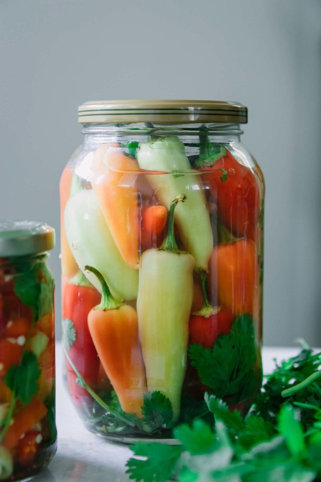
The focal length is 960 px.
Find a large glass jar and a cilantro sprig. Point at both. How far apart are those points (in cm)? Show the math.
Large glass jar: pixel (161, 264), depth: about 52.9 cm
Cilantro sprig: pixel (232, 365), depth: about 54.6 cm
Offset in the image plane: about 7.0 cm
Depth offset = 54.6 - 52.9 = 1.7 cm
Straight-line distance = sqrt(offset in the image plane^2 + depth offset^2) = sqrt(7.0^2 + 1.7^2) = 7.2 cm
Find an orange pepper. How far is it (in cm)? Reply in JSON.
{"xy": [118, 348], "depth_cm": 53.9}
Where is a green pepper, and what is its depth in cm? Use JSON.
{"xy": [166, 314], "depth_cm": 53.2}
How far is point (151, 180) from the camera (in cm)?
53.2
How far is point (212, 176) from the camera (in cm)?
53.8
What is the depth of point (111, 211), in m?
0.54
